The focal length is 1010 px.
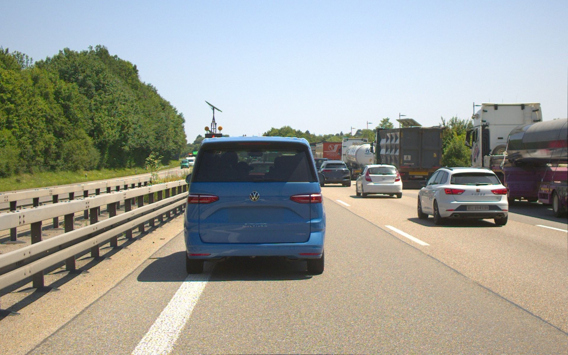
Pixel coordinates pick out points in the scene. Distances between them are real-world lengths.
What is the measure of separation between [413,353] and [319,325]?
5.06 ft

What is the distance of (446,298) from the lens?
11.4 meters

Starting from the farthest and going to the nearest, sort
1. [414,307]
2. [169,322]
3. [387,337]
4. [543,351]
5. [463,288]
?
[463,288] > [414,307] > [169,322] > [387,337] > [543,351]

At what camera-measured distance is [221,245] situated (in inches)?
503

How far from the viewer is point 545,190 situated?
113ft

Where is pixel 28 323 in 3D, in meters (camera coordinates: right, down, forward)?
(-2.42, 1.42, 9.68)

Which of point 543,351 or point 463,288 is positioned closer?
point 543,351

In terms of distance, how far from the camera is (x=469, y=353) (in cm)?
811

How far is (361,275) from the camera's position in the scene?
13.7 m

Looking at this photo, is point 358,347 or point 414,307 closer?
point 358,347

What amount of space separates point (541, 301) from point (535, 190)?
2396 cm

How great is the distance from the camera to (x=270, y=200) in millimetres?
12794

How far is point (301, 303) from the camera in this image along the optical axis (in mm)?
10962

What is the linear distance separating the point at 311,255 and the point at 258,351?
460 cm

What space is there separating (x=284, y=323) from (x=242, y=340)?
1.15 m

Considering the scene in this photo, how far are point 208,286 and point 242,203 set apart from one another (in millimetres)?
1137

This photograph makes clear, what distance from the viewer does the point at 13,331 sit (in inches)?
361

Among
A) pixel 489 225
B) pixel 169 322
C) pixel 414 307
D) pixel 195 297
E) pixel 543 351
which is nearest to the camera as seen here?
pixel 543 351

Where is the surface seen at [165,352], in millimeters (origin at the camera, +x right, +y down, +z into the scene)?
(-939, 1427, 8149)

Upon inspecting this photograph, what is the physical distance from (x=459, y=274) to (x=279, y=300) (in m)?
3.66

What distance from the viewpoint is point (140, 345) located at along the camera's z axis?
27.9 feet

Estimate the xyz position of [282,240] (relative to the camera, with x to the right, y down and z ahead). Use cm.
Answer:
(1, 83, 1280)

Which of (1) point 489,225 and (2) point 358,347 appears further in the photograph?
(1) point 489,225
